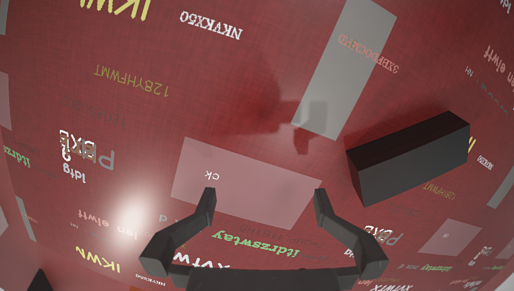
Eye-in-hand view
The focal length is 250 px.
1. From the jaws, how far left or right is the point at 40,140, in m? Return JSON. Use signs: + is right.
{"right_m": -0.221}
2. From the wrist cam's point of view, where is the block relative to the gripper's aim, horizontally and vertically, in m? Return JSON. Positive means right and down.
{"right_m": 0.107, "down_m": -0.024}
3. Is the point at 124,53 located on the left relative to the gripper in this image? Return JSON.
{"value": true}
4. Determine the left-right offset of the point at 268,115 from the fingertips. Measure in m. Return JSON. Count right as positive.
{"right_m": 0.002}
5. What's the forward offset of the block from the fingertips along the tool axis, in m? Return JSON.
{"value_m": 0.011}
